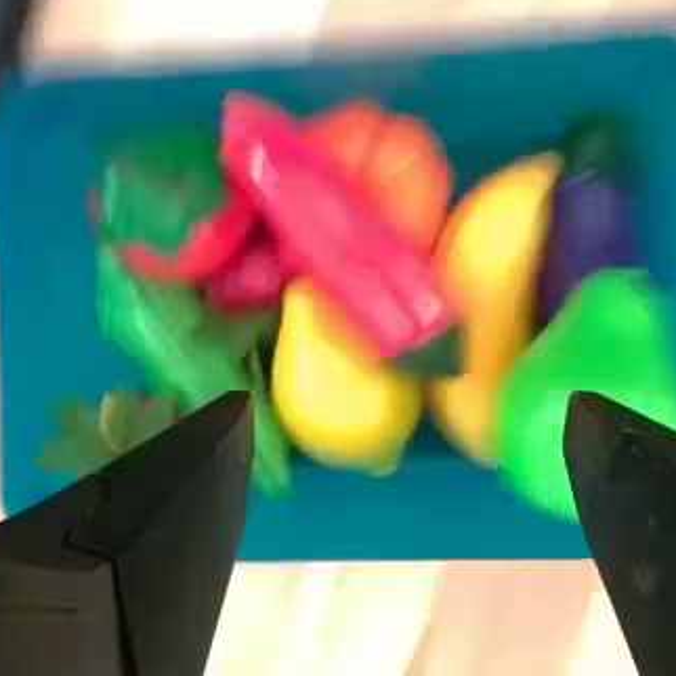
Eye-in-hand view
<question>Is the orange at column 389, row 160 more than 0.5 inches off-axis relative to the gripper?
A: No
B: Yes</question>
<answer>B</answer>
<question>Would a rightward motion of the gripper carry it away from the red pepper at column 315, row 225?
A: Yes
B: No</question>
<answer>A</answer>
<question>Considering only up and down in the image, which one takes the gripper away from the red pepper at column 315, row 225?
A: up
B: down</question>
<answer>B</answer>
